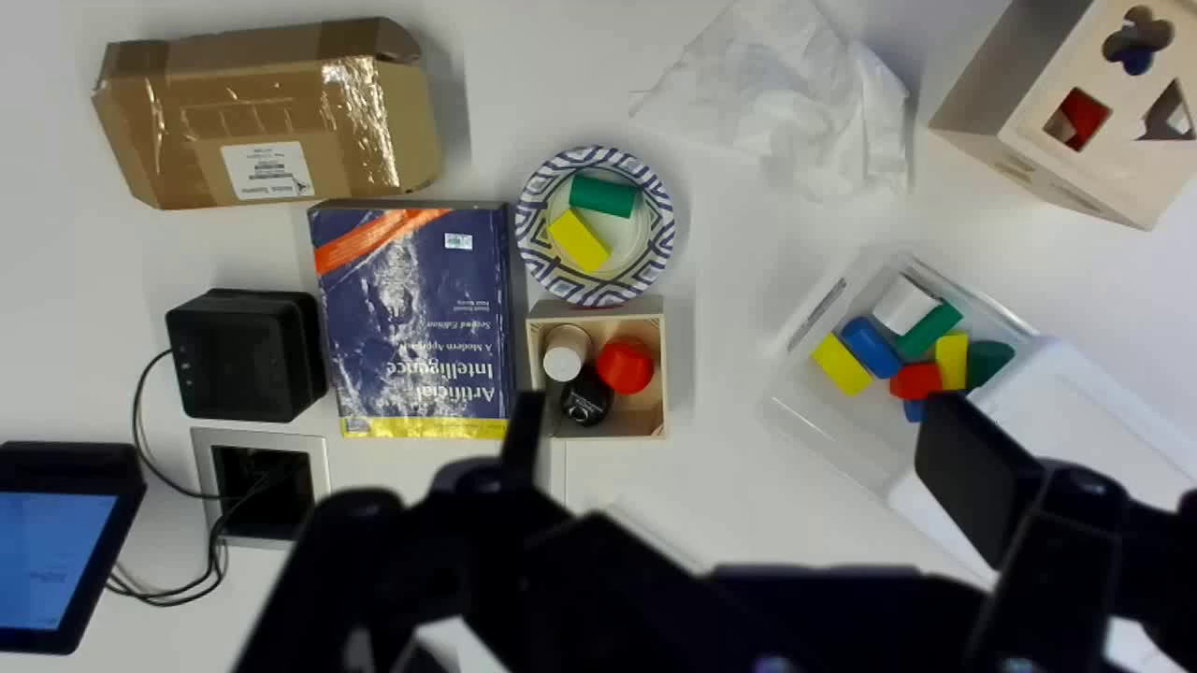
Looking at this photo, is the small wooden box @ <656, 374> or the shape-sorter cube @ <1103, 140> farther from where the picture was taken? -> small wooden box
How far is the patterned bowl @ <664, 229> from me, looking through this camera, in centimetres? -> 64.7
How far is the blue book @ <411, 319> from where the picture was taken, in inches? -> 26.9
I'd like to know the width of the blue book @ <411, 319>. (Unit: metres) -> 0.196
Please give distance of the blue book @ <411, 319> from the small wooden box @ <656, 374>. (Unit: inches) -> 10.1
